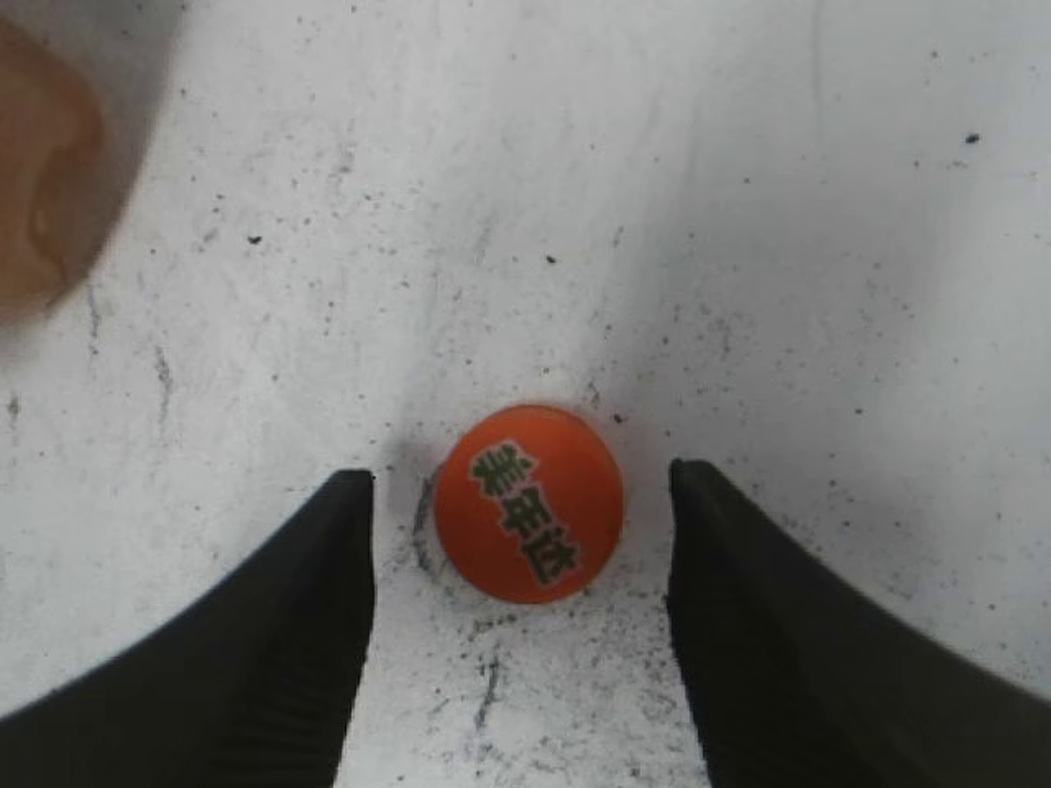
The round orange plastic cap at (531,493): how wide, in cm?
~2.9 cm

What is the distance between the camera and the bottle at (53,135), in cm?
~12.3 cm

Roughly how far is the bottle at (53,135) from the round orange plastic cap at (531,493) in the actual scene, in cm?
~9.0 cm

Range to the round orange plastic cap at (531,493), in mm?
~119 mm

